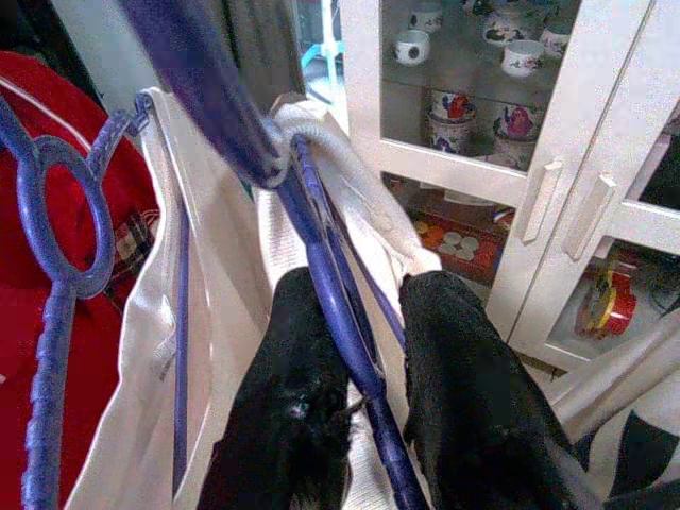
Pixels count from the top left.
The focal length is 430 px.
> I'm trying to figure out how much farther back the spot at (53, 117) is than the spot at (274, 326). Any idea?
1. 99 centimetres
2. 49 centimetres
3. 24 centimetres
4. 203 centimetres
3
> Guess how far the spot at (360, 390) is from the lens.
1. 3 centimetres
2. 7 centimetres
2
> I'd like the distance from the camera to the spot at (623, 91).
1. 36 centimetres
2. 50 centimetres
2
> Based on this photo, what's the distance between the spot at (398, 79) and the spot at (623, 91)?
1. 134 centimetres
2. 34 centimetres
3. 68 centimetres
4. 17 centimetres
2
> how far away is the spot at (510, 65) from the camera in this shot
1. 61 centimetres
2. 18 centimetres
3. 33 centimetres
1
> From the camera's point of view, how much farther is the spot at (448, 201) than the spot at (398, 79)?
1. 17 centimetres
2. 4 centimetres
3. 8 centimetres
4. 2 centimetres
1
